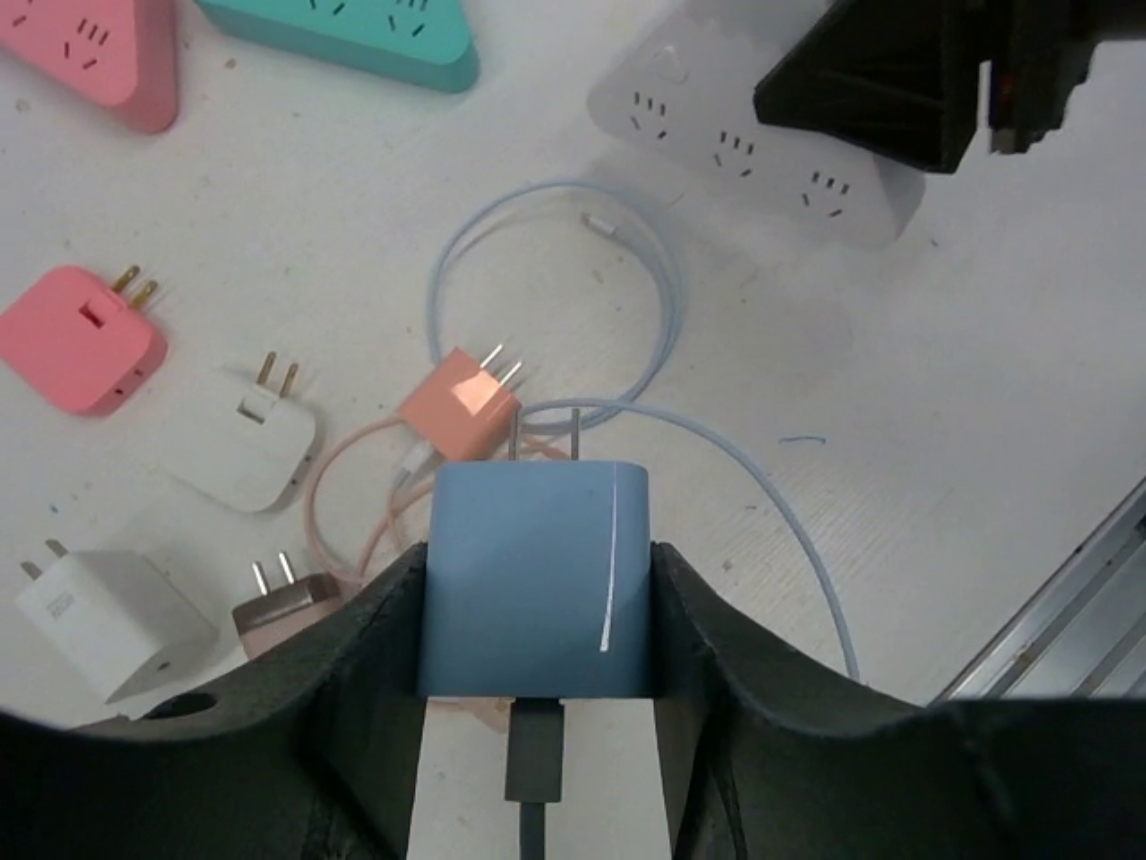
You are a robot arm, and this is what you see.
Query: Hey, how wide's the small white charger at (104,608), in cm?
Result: 7.0
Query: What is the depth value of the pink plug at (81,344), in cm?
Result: 32.7
